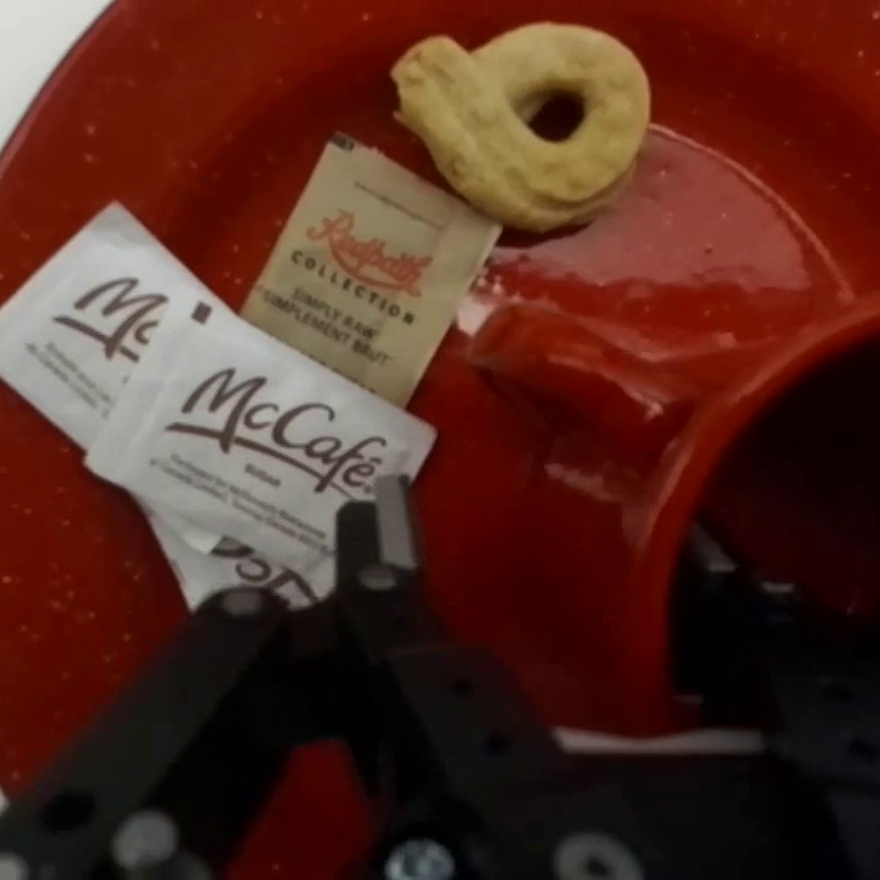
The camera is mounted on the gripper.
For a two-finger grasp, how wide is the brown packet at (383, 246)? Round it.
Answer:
I'd estimate 4 centimeters.
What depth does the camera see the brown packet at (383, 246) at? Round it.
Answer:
It's 19 centimeters away.
